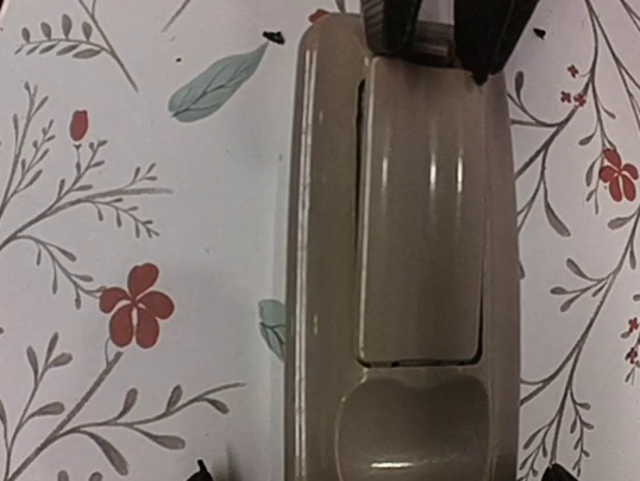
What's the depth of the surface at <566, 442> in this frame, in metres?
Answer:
0.103 m
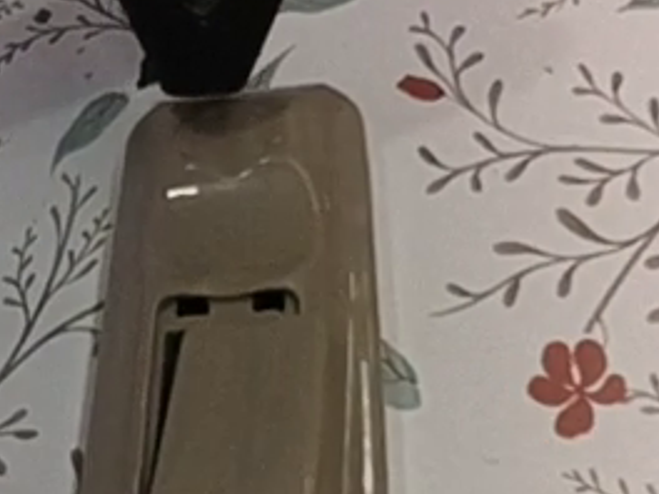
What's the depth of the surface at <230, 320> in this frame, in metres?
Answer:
0.135 m
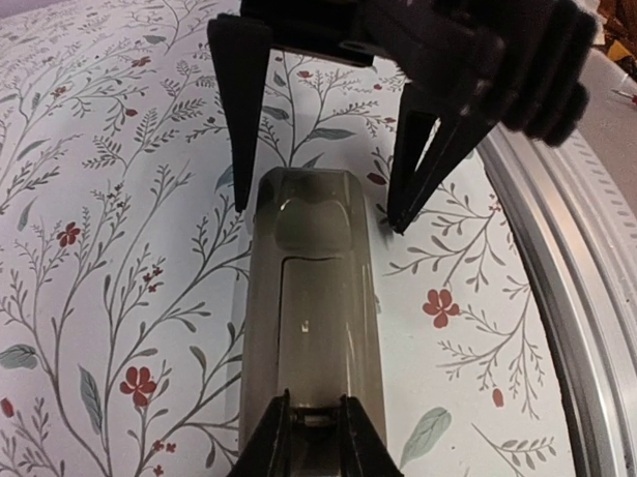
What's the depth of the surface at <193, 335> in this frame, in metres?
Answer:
0.131 m
